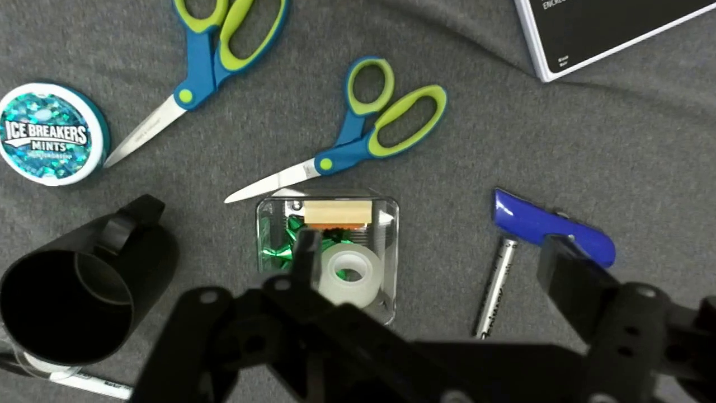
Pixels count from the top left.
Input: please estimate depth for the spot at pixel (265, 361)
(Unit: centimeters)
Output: Close to 11.6 centimeters.
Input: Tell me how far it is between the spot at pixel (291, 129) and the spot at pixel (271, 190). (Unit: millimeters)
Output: Approximately 55 millimeters.
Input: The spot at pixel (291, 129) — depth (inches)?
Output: 13.5 inches from the camera.
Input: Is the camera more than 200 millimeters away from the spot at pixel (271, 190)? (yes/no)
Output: yes
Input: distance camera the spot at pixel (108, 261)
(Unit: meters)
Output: It's about 0.256 meters away.
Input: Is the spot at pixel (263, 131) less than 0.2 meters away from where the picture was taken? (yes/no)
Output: no
